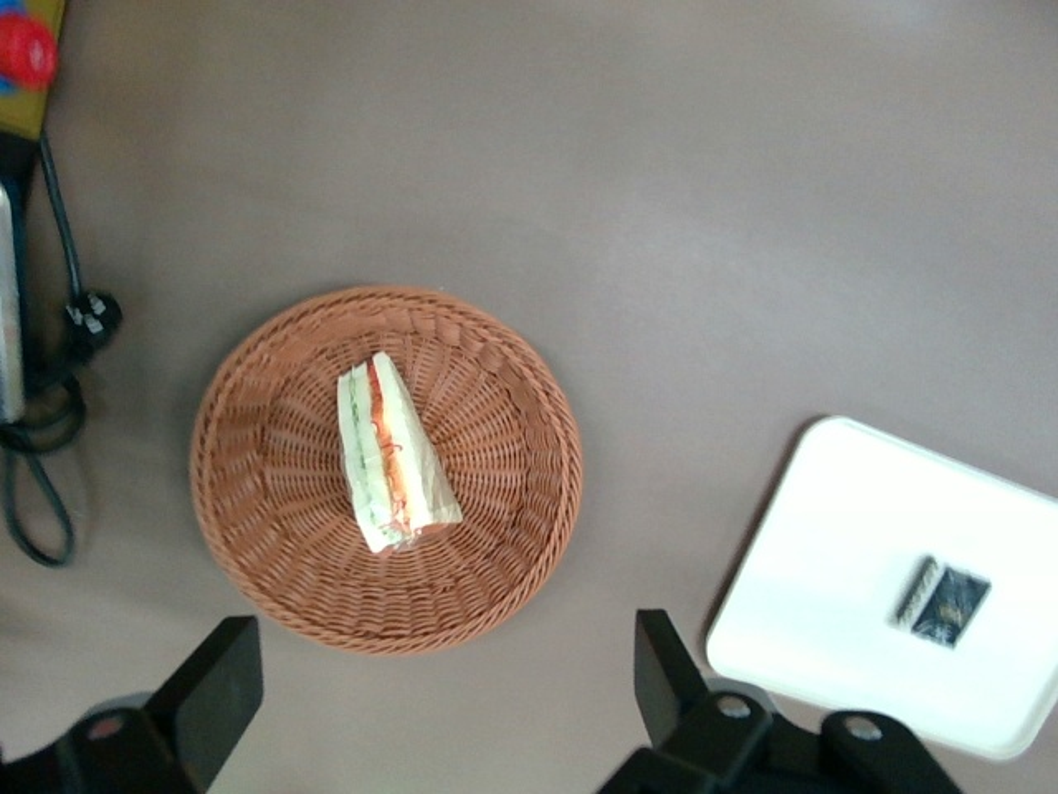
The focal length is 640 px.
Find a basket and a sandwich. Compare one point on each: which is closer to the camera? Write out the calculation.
Basket: pixel (266, 480), depth ≈ 52.1 cm
Sandwich: pixel (397, 455), depth ≈ 46.6 cm
Depths: 46.6 < 52.1
Answer: sandwich
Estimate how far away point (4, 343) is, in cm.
40.5
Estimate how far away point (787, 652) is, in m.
0.614
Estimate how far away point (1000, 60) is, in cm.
51.9
